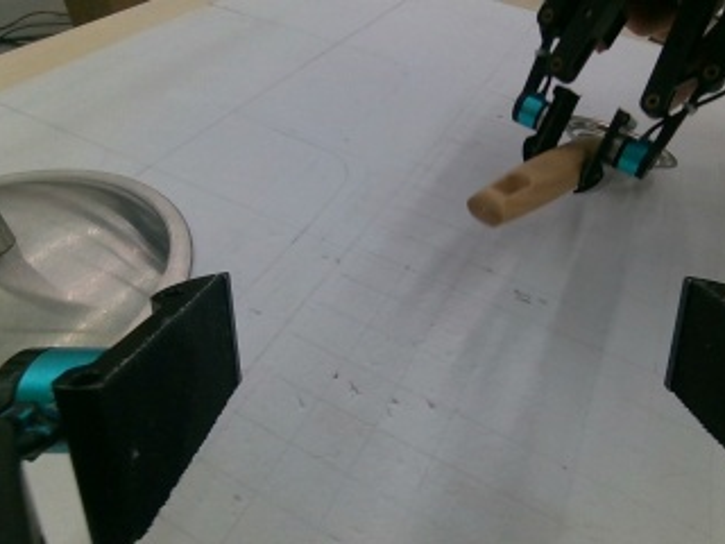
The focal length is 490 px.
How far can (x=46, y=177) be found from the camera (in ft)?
0.876

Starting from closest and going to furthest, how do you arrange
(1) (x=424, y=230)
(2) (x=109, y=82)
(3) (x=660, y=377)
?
(3) (x=660, y=377) < (1) (x=424, y=230) < (2) (x=109, y=82)

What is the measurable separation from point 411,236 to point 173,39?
27.1 centimetres

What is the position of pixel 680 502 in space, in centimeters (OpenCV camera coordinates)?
(11.4, 8.3, 16.6)

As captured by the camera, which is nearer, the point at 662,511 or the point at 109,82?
the point at 662,511

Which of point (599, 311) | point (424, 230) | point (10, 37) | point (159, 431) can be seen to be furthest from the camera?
point (10, 37)

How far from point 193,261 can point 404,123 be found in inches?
6.69

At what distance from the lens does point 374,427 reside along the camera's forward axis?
183 mm

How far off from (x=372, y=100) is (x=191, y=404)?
301 millimetres

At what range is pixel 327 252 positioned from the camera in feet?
0.797

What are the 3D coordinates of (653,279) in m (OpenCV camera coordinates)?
(0.149, 0.004, 0.240)

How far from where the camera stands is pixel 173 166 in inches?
11.14

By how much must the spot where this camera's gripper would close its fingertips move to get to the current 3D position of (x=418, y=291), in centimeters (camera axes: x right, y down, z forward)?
(0.7, 0.2, 11.7)

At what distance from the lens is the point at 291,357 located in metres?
0.202

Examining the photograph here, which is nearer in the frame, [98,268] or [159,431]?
[159,431]

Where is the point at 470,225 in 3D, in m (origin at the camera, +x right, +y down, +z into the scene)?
(0.058, -0.025, 0.262)

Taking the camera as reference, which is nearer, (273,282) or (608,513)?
(608,513)

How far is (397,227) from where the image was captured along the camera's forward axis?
10.13 inches

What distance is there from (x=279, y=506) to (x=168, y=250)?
0.130 m

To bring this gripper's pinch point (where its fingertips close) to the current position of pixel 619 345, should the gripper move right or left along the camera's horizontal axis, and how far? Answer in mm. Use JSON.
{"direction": "right", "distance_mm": 96}

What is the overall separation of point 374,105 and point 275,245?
150mm

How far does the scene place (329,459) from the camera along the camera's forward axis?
6.85 inches

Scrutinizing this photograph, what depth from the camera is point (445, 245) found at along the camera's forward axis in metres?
0.250

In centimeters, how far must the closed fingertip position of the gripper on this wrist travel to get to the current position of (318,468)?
9.1

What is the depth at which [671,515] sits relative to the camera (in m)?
0.163

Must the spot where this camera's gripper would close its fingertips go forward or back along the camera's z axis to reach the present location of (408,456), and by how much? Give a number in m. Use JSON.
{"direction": "forward", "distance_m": 0.063}

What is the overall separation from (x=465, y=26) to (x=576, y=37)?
271 millimetres
